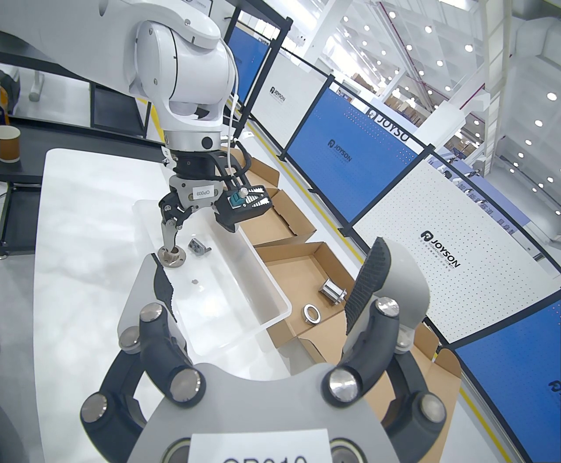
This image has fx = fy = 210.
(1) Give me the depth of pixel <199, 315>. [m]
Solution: It's 0.370 m away.
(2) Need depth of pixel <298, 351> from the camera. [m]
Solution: 0.380 m or so.
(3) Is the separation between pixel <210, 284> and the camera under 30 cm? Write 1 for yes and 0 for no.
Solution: 0
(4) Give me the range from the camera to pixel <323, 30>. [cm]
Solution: It's about 316.0 cm away.
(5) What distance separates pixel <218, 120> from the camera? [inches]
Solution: 10.4 in or so.
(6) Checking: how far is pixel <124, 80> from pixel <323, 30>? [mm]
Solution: Looks like 4400 mm.
